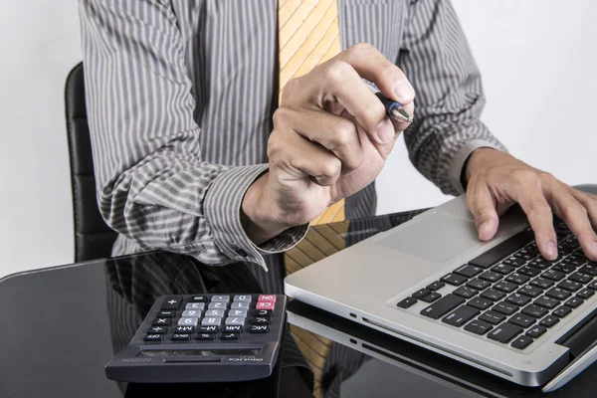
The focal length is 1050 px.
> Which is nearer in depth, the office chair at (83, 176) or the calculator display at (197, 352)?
the calculator display
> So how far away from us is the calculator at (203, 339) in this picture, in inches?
28.6 in
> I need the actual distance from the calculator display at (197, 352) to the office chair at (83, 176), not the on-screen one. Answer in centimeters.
51.1 cm
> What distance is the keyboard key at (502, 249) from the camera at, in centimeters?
88.7 cm
